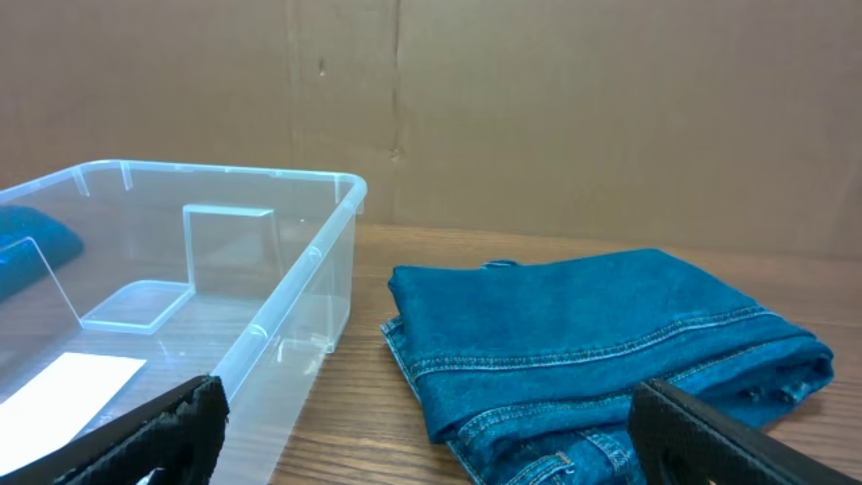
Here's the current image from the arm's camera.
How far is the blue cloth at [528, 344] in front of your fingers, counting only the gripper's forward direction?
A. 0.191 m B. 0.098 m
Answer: A
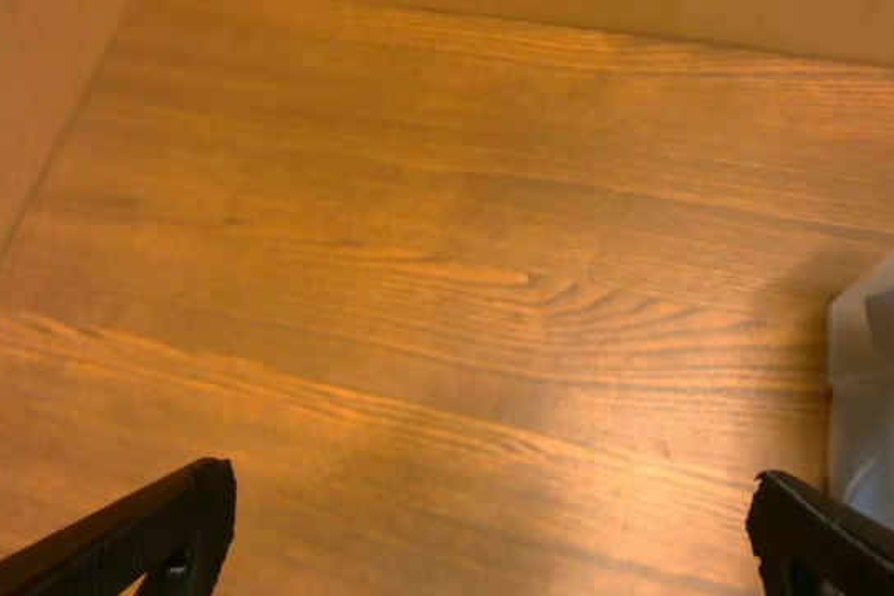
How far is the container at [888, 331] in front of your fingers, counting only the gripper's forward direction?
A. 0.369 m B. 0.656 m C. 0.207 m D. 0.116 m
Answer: C
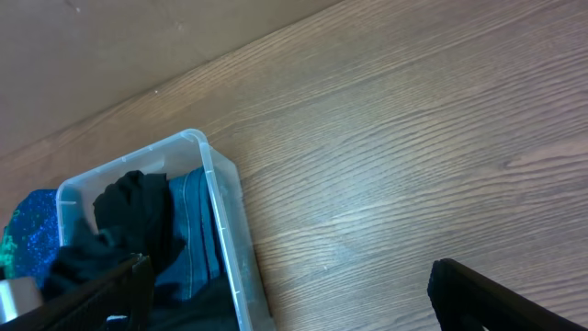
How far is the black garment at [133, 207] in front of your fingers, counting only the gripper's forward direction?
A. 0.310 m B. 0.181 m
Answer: A
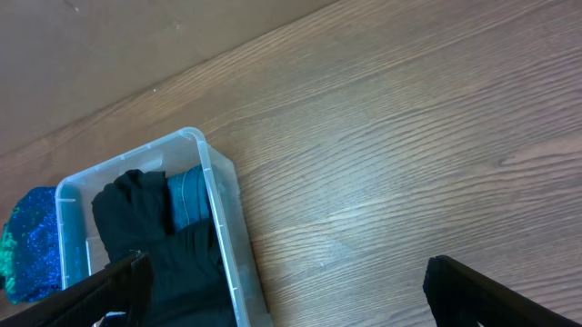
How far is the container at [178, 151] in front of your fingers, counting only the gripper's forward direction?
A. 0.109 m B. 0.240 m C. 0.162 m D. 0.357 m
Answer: D
